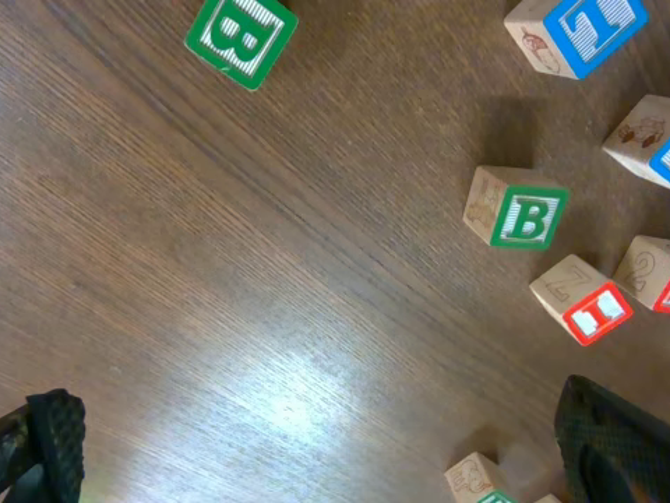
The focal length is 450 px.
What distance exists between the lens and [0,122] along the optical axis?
0.595ft

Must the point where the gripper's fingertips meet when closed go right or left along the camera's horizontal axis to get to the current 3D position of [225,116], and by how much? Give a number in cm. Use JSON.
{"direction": "left", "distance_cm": 4.1}

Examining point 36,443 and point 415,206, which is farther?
point 415,206

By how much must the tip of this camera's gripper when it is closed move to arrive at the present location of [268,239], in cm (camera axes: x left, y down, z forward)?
(2.6, -4.0, 13.1)

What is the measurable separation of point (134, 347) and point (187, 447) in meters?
0.085

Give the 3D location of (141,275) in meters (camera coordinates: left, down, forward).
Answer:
(0.098, 0.012, 0.224)

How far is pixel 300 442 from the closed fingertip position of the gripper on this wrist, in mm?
220

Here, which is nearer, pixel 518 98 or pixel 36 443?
pixel 36 443

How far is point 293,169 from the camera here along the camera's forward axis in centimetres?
21.2

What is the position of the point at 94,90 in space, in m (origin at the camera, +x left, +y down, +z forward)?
(0.101, -0.067, 0.182)

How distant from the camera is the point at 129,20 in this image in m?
0.173

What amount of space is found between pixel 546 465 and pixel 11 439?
0.369 metres

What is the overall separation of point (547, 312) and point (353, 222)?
13.5 centimetres

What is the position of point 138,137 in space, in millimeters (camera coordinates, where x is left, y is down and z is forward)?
(86, -50, 194)

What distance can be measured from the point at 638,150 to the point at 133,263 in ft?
0.796

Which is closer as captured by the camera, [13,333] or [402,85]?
[402,85]

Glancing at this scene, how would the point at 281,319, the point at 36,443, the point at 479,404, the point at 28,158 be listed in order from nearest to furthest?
1. the point at 36,443
2. the point at 28,158
3. the point at 281,319
4. the point at 479,404

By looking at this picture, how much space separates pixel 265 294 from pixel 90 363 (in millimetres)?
108

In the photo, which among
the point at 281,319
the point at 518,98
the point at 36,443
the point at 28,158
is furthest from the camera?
the point at 281,319

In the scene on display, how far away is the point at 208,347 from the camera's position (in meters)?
0.250

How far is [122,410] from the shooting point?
261mm

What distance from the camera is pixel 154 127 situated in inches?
7.59

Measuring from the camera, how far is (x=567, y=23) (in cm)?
17.1

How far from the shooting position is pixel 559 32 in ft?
0.564

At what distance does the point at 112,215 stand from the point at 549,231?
203 mm

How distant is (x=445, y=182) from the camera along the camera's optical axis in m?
0.226

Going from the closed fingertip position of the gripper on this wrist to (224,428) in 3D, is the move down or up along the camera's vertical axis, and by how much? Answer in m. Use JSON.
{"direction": "down", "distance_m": 0.077}
